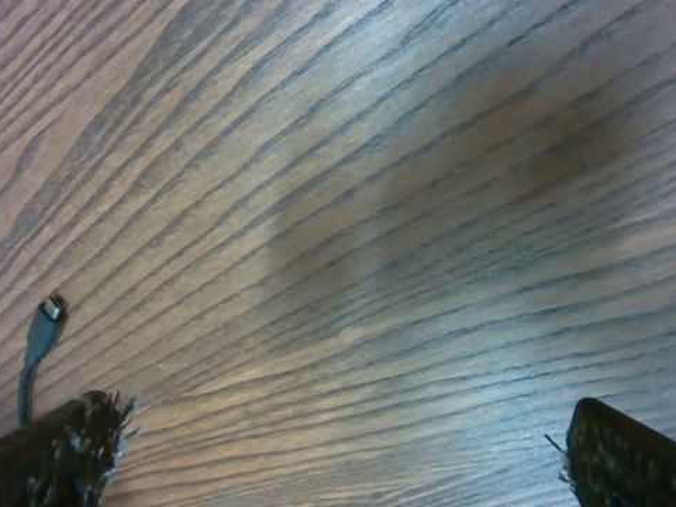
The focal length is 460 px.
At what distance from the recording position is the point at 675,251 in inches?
4.97

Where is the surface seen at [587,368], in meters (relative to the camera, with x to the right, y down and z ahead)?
(0.081, 0.037, 0.146)

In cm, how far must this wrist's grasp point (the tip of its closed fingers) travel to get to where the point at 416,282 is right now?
6.7

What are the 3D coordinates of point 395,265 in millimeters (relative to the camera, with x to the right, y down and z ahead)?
(19, 4, 153)

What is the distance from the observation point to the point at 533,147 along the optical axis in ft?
0.42

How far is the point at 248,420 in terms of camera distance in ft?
0.65

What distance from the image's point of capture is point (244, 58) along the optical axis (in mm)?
142

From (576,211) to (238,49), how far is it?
0.11 meters

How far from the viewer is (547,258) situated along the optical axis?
0.451 ft

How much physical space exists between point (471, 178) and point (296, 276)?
6.9 cm

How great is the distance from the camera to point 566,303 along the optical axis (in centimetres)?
14.0

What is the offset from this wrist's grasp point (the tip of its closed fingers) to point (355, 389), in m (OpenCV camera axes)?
(0.005, 0.018, 0.080)

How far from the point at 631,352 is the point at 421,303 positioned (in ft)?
0.22

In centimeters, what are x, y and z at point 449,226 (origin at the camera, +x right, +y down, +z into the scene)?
(3.5, -0.9, 14.2)

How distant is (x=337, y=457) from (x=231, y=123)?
0.14 m

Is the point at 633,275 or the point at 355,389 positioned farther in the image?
the point at 355,389

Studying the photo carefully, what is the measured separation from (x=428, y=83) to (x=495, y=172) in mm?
32

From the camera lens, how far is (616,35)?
0.11 m

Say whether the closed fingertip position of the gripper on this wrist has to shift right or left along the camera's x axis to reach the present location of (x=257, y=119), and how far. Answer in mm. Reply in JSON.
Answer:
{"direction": "left", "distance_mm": 28}

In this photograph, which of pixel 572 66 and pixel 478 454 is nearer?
pixel 572 66

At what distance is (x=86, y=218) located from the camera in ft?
0.60

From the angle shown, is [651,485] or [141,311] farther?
[141,311]

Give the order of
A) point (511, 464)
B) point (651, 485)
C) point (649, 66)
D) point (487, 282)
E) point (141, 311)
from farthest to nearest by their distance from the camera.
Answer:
point (141, 311) → point (511, 464) → point (487, 282) → point (649, 66) → point (651, 485)

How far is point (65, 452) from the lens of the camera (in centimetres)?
7.8

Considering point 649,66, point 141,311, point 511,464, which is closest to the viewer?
point 649,66

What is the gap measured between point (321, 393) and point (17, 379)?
0.539ft

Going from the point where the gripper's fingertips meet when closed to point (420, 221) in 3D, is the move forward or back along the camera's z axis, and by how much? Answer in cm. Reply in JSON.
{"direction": "forward", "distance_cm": 5.0}
